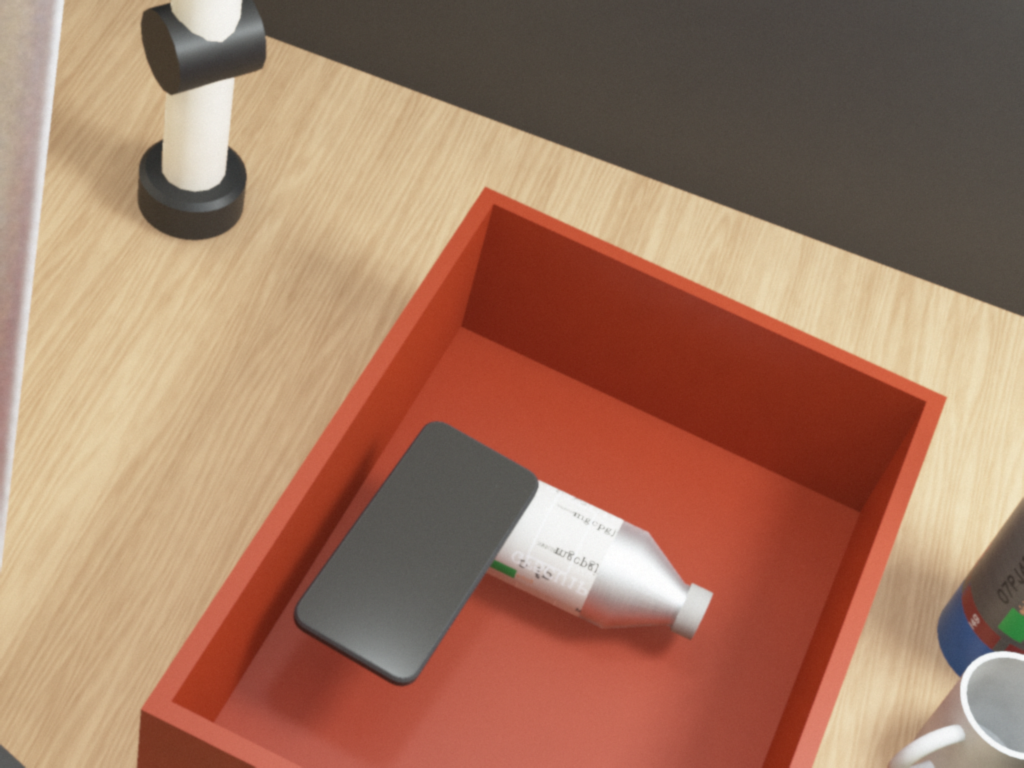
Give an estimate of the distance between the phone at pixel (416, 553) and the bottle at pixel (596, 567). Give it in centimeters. 10.4 centimetres
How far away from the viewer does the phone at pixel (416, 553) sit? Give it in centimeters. 101.7 centimetres
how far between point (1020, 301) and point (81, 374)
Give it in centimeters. 64.0 centimetres
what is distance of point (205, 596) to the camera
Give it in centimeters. 105.5 centimetres
